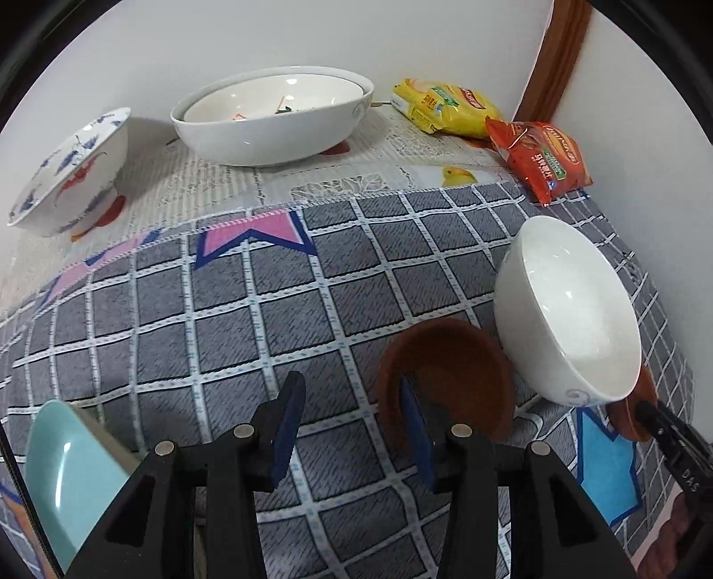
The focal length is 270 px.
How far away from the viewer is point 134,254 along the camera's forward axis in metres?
0.146

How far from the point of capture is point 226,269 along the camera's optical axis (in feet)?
0.526

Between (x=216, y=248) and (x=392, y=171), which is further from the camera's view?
(x=392, y=171)

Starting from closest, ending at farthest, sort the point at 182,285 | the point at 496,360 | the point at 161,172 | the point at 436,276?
1. the point at 496,360
2. the point at 182,285
3. the point at 436,276
4. the point at 161,172

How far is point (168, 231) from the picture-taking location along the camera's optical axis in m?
0.160

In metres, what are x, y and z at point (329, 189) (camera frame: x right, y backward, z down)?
(-0.017, -0.199, -0.094)

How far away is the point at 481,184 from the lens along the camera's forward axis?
22.9cm

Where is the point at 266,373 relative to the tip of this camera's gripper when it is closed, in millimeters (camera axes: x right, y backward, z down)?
(-44, -5, -2)

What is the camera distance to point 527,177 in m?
0.226

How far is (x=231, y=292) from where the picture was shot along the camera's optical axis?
15.5 cm

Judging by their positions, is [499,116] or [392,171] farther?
[499,116]

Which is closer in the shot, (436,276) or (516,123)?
(436,276)

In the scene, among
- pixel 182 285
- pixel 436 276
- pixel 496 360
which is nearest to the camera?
pixel 496 360

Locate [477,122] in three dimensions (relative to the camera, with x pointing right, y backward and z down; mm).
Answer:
(164, -268, -244)

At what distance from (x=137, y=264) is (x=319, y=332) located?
0.451 feet

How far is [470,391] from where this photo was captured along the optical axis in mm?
129

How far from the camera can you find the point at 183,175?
8.36 inches

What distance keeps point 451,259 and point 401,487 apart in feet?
0.487

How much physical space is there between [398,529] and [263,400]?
0.094 m

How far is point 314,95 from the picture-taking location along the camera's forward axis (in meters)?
0.246

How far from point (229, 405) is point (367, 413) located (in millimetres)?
72

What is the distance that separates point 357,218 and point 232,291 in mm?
99

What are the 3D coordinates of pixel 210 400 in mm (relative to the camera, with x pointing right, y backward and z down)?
(-75, -126, 48)

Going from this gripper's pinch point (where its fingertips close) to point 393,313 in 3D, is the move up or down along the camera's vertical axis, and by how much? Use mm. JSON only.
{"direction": "up", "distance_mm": 33}

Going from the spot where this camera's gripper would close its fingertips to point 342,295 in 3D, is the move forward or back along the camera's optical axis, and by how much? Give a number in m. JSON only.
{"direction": "forward", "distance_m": 0.032}

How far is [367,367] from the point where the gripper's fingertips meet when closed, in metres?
0.017

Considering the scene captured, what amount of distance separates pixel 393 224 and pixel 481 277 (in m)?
0.074
